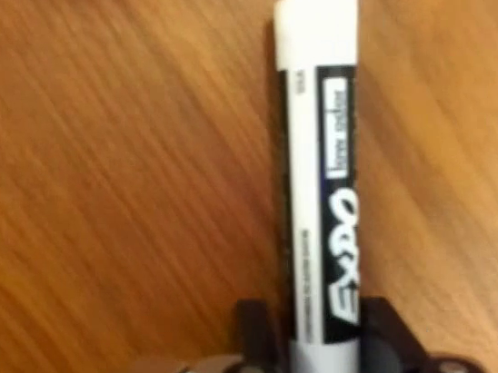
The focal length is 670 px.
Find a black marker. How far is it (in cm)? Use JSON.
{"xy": [325, 204], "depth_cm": 15.4}
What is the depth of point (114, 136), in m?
0.166
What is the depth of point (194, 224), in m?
0.171
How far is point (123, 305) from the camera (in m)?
0.174
